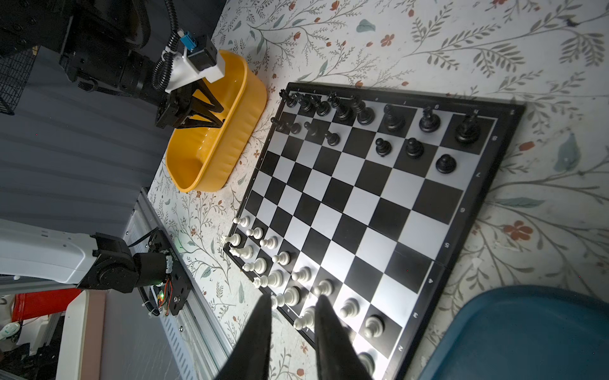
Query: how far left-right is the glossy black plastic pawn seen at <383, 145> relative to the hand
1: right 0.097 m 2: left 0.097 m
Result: 1
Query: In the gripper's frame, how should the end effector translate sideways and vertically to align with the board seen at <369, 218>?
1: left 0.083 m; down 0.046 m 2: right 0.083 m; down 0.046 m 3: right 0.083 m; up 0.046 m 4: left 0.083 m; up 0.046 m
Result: 2
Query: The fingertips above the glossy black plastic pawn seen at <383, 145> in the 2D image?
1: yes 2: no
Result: 2
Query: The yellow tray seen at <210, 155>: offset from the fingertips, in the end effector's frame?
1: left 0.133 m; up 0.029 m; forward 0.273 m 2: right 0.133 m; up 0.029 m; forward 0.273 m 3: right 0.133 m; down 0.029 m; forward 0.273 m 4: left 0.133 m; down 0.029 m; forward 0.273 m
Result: 4
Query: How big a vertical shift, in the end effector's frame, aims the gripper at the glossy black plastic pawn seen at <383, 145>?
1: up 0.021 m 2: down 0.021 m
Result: 1
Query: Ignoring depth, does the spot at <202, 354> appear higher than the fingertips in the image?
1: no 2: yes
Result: 1
